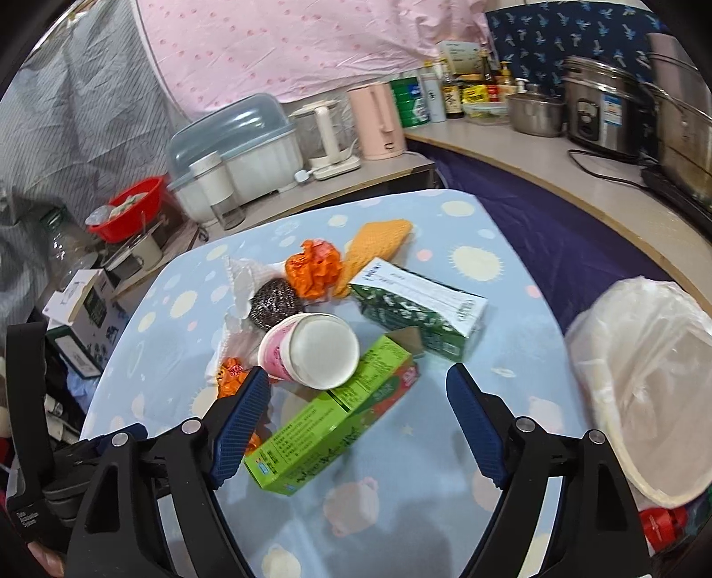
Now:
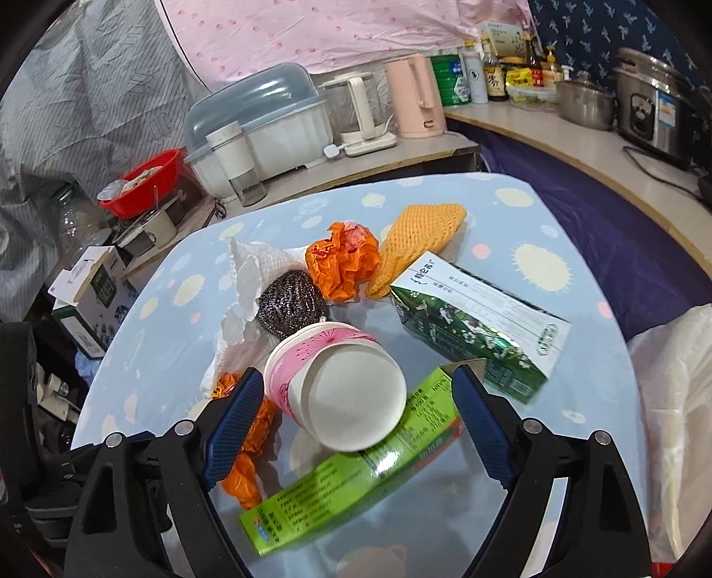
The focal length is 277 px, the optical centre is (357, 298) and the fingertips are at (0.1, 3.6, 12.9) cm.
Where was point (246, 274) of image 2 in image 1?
[241, 281]
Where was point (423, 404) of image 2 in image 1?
[373, 359]
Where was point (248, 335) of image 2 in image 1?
[244, 329]
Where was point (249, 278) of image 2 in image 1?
[244, 284]
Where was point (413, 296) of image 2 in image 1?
[365, 289]
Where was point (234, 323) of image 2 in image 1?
[233, 320]
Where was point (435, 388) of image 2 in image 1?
[381, 348]
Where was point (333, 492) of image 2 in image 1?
[314, 426]
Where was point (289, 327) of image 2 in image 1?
[275, 321]
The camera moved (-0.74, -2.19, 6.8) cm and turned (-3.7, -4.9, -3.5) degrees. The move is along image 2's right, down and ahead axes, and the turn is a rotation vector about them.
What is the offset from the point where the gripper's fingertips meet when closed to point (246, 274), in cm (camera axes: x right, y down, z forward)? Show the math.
Match in image 1: (241, 281)
Lens distortion: too large to triangulate
Depth by eye ≈ 19.5 cm
Right of the camera ≈ -8.4 cm
Down from the camera ≈ -1.8 cm
Offset = (right, down, depth) - fingertips = (-8.4, -1.8, 19.5) - (0.1, 3.6, 12.9) = (-8.5, -5.4, 6.6) cm
If I closed now, would that point be between the fingertips? no
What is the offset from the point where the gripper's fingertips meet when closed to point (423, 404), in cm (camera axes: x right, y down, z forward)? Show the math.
Match in image 1: (373, 359)
Lens distortion: too large to triangulate
Depth by eye ≈ 13.3 cm
Right of the camera ≈ 3.4 cm
Down from the camera ≈ 5.5 cm
Offset = (right, down, depth) - fingertips = (3.4, 5.5, 13.3) - (0.1, 3.6, 12.9) = (3.3, 1.9, 0.4) cm
If I closed now, would that point be between the fingertips? no
